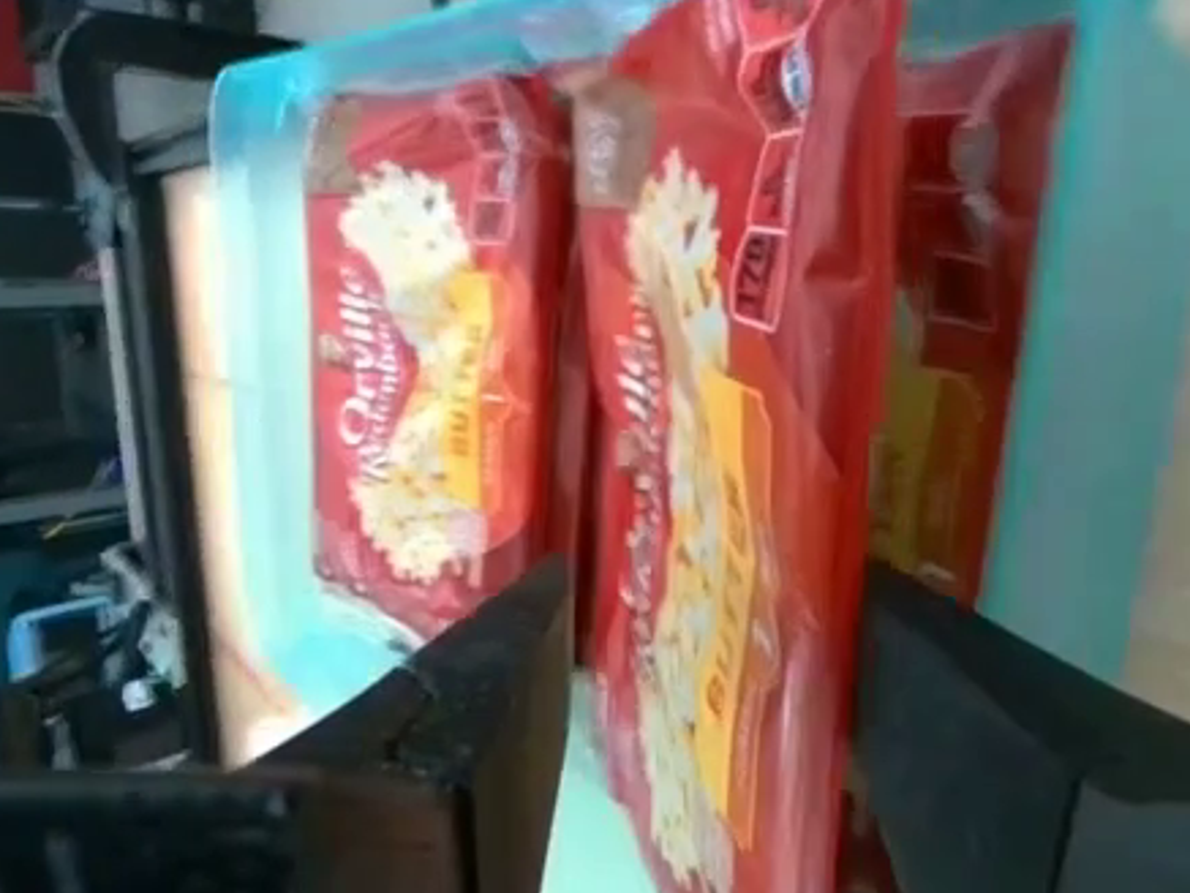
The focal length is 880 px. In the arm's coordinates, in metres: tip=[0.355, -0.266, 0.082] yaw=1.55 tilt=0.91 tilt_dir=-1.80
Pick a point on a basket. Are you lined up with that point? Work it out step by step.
Basket: at (1098, 352)
Where the gripper would land if lowered vertically: (734, 577)
Offset right in the picture ≈ 0.011 m
Offset up in the picture ≈ 0.025 m
Picture right, in the arm's axes = (cos(yaw), sin(yaw)) = (cos(1.55), sin(1.55)) = (0.021, 1.000)
Picture up, in the arm's axes = (-sin(yaw), cos(yaw)) = (-1.000, 0.021)
Move = offset right × picture right + offset up × picture up = 0.011 × (0.021, 1.000) + 0.025 × (-1.000, 0.021) = (-0.025, 0.012) m
New position = tip + move = (0.355, -0.266) + (-0.025, 0.012) = (0.330, -0.254) m
Distance to move = √((-0.025)² + 0.012²) = 0.028 m
Lined up (within 0.02 m)? 0.028 ≥ 0.02, so no
